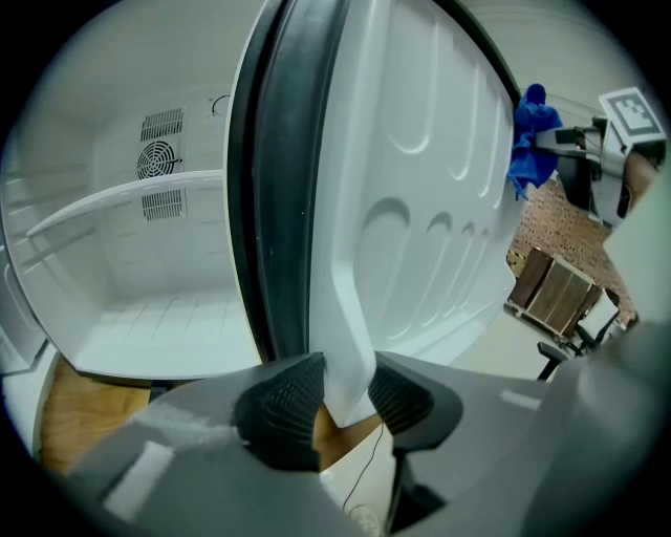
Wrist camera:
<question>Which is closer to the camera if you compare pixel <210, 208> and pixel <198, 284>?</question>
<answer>Pixel <210, 208></answer>
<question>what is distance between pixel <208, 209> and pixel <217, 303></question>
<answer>Approx. 6.9 inches</answer>
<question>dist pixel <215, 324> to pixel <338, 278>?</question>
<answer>Approx. 9.6 inches</answer>
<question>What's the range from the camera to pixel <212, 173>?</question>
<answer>Approx. 7.7 inches</answer>
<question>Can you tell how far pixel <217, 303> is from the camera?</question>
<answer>Approx. 9.7 inches</answer>
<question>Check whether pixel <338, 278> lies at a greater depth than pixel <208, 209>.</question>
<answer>No</answer>
